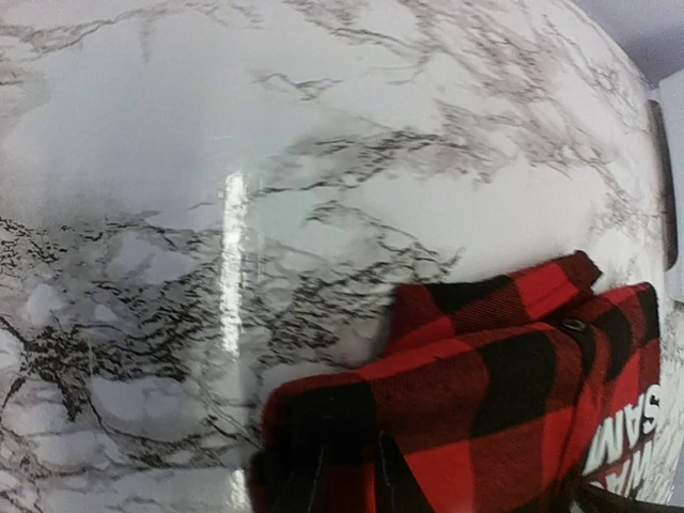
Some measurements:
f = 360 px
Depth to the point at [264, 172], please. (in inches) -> 4.7 inches
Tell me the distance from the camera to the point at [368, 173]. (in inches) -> 5.4 inches
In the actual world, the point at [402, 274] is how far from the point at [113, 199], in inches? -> 4.3 inches
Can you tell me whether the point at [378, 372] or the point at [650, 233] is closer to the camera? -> The point at [378, 372]
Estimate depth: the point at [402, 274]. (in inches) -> 5.6 inches
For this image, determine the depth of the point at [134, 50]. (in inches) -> 3.9 inches
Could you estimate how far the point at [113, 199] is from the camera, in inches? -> 3.9 inches
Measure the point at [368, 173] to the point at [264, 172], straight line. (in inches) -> 1.6 inches
